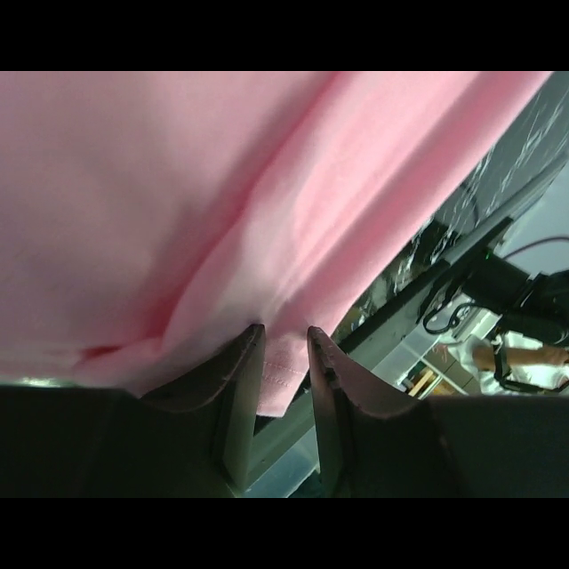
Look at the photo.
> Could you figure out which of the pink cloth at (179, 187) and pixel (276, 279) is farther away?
pixel (276, 279)
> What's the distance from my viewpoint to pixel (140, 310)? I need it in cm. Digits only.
10.3
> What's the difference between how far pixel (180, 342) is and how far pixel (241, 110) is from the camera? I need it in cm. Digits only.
3.3
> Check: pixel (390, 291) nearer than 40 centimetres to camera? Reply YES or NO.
YES
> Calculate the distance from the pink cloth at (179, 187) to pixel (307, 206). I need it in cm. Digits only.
5.1
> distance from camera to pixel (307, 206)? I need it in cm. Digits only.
12.3
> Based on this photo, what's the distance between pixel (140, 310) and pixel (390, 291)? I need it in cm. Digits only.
21.6
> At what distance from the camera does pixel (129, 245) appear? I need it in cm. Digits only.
8.7
